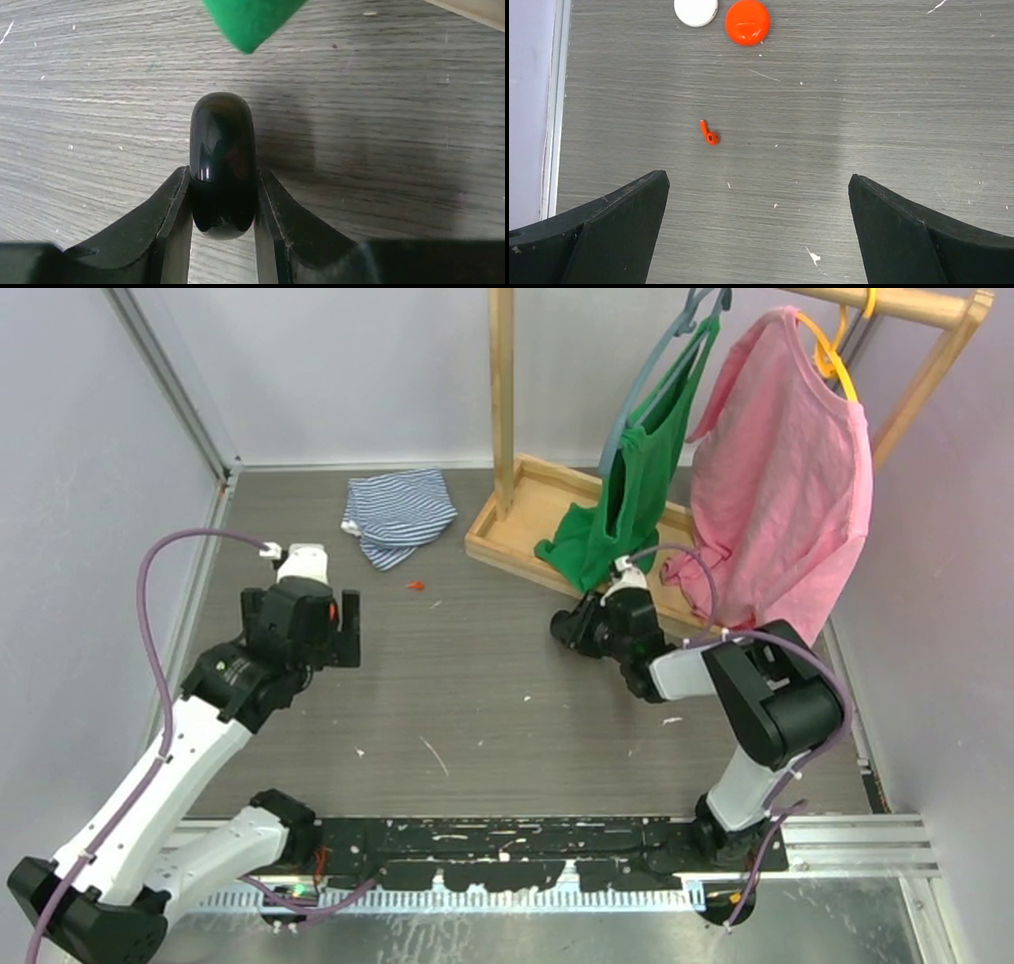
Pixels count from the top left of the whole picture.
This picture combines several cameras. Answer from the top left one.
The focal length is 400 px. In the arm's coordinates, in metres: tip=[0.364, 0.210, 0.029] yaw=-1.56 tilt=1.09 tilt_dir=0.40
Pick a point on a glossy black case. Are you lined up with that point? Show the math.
Glossy black case: at (221, 135)
Spot straight below the gripper: (247, 177)
Error right in the image ≈ 0.017 m, ignoring height (the point only appears left of the landing spot because of the viewpoint)
Error up in the image ≈ 0.014 m
Image right, in the arm's axes = (cos(yaw), sin(yaw)) = (cos(-1.56), sin(-1.56)) = (0.011, -1.000)
Image up, in the arm's axes = (-sin(yaw), cos(yaw)) = (1.000, 0.011)
Move = error right × image right + error up × image up = 0.017 × (0.011, -1.000) + 0.014 × (1.000, 0.011) = (0.014, -0.017) m
Goal = tip + move = (0.364, 0.210) + (0.014, -0.017) = (0.378, 0.193) m
Distance to move = √(0.014² + (-0.017)²) = 0.022 m
Lined up (within 0.02 m)? 0.022 ≥ 0.02, so no
